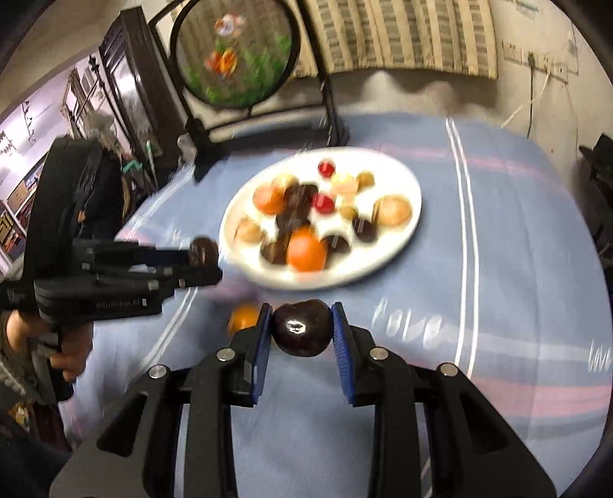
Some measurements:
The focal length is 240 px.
For the orange fruit at (x=307, y=253) and the rough dark brown fruit at (x=303, y=325) to be equally far from the camera by moving only the rough dark brown fruit at (x=303, y=325), should the rough dark brown fruit at (x=303, y=325) go toward the camera or away from the camera?
a. toward the camera
b. away from the camera
b. away from the camera
To make the rough dark brown fruit at (x=303, y=325) as far from the camera as the orange fruit at (x=307, y=253), which way would the rough dark brown fruit at (x=303, y=325) need to move, away from the camera or toward the camera?
a. toward the camera
b. away from the camera
b. away from the camera
